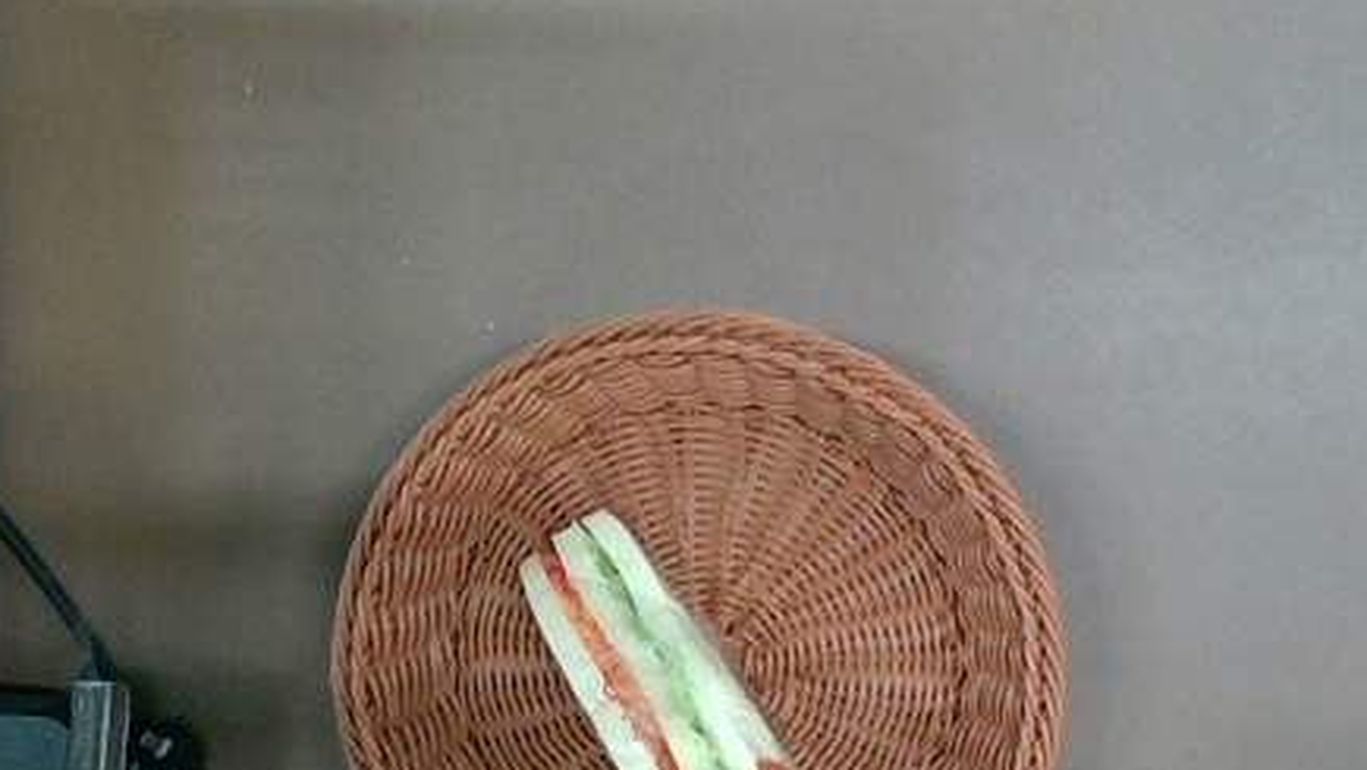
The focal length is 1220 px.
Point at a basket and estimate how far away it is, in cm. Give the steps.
Pixel: (802, 491)
Opposite edges: (331, 666), (1063, 666)
Size in the image = 1063 - 331 = 732 px
Physical size ~ 29.2 cm
Distance from the camera = focal length * physical size / size in the image = 1220 * 29.2 / 732 = 48.7 cm
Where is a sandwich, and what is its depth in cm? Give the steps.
Pixel: (705, 768)
Opposite edges: (594, 726), (719, 654)
Size in the image = sqrt((719 - 594)**2 + (726 - 654)**2) = 144 px
Physical size ~ 5.3 cm
Distance from the camera = focal length * physical size / size in the image = 1220 * 5.3 / 144 = 44.9 cm
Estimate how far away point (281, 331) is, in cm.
52.1
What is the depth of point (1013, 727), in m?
0.498
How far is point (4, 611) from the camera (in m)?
0.539
